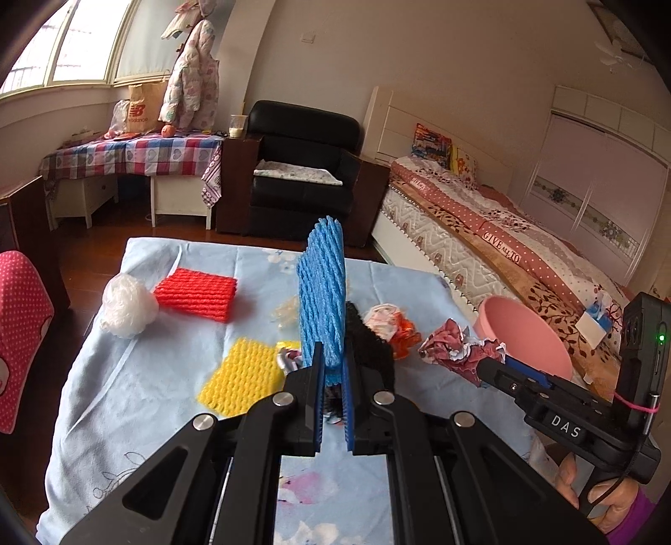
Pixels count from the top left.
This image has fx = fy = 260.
1. Next: the blue tablecloth at (x=126, y=398) or the white plastic ball at (x=127, y=306), which is closer to the camera?
Options: the blue tablecloth | the white plastic ball
the blue tablecloth
2. Depth to the orange wrapper at (x=397, y=331), please.
Options: 27.6cm | 102.2cm | 53.2cm
27.6cm
3. Compare the depth of the point at (x=534, y=189) and the point at (x=215, y=342). Which is farther?
Options: the point at (x=534, y=189) | the point at (x=215, y=342)
the point at (x=534, y=189)
4. what is distance between the orange wrapper at (x=397, y=331) and the bin at (x=524, y=335)
Options: 36.7cm | 57.6cm
36.7cm
